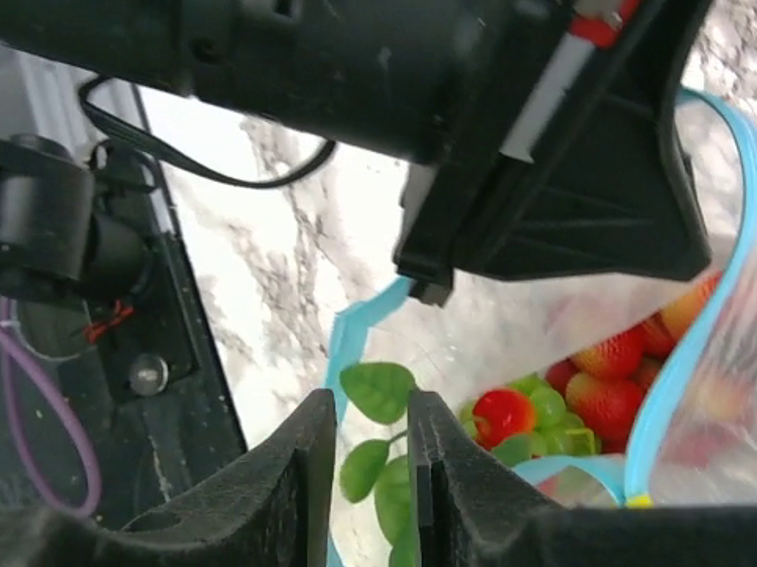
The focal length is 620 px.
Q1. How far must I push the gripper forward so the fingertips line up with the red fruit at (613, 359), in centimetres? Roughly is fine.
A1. 10 centimeters

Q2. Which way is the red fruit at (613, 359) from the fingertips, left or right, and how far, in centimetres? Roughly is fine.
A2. right by 11 centimeters

